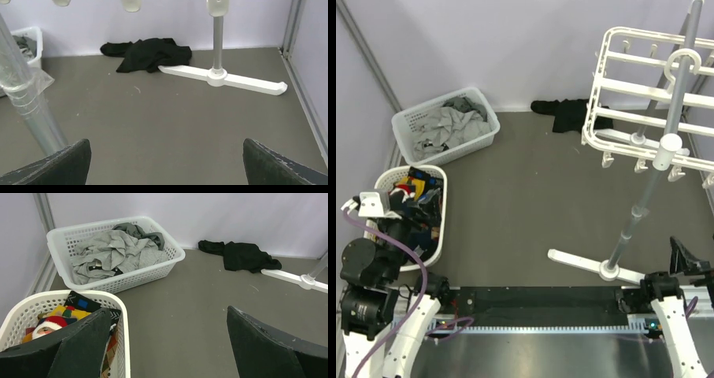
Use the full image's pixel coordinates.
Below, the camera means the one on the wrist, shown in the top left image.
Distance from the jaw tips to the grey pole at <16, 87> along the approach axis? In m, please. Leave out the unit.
0.047
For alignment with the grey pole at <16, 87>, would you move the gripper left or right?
left
